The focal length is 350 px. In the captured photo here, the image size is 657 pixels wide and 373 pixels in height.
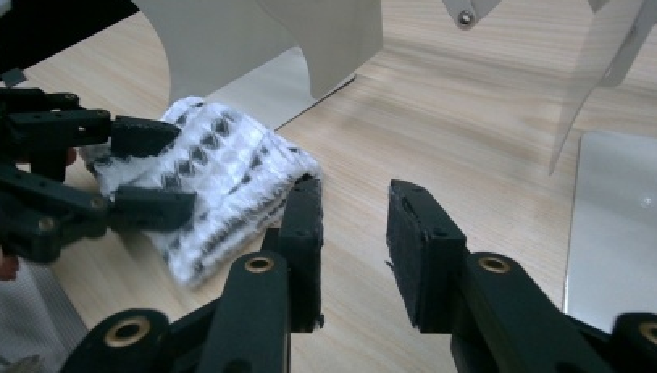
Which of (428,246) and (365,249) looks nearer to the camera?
(428,246)

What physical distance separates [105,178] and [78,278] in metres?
0.057

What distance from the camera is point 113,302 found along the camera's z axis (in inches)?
7.02

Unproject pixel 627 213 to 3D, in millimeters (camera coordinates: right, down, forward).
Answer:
(139, 13, 164)

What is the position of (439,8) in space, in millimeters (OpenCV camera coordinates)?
(105, -167, 328)

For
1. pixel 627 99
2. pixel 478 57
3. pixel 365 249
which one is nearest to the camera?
pixel 365 249

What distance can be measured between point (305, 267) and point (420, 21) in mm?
309

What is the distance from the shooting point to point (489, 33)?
28.6 centimetres

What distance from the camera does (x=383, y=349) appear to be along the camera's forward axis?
0.470 feet

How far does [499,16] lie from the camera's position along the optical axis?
30.1cm

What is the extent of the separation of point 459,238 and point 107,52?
458 millimetres

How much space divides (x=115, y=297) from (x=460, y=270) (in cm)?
18.0

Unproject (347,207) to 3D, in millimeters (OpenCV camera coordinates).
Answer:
(11, 12, 194)

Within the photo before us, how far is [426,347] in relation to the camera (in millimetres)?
141

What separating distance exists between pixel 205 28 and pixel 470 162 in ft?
0.720

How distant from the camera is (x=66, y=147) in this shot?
7.66 inches

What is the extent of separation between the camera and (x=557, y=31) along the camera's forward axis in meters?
0.272

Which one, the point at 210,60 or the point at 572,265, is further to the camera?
the point at 210,60

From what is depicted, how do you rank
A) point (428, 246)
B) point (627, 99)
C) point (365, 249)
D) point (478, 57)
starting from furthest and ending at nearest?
point (478, 57), point (627, 99), point (365, 249), point (428, 246)

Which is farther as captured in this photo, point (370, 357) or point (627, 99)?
point (627, 99)

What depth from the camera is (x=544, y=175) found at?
18.6 centimetres

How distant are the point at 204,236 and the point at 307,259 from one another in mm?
119

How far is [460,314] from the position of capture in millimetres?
72
